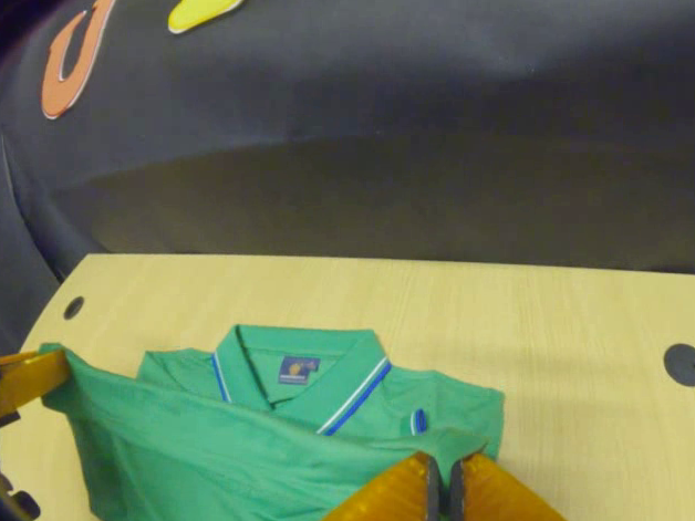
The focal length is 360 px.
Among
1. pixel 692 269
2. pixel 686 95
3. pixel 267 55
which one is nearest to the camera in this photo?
pixel 686 95

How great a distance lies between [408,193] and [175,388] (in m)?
0.32

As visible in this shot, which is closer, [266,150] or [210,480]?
[210,480]

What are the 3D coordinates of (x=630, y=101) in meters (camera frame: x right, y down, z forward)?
(0.192, -0.146, 0.173)

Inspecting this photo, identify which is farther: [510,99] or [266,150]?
[266,150]

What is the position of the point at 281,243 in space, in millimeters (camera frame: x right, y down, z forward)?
(-83, -24, 437)

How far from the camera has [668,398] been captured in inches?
7.24

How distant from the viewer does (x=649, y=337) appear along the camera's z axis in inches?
9.46

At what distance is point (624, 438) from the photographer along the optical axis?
17.5 cm

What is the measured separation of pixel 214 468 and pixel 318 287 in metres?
0.24

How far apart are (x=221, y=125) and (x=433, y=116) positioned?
0.20m

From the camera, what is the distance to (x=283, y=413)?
26.8 centimetres

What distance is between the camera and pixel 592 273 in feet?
1.07

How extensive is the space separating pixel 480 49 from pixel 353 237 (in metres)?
0.26

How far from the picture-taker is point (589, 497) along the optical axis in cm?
14.9

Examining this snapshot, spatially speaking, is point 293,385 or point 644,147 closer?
point 644,147

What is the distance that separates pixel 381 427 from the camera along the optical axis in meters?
0.25

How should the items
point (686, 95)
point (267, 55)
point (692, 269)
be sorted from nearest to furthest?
point (686, 95)
point (267, 55)
point (692, 269)

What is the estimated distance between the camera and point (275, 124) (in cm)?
29.4

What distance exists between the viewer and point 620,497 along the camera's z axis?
0.14 m

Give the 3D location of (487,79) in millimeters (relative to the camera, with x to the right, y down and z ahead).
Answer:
(88, -152, 209)

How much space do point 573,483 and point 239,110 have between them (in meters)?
0.45

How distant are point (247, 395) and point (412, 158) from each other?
0.27 meters
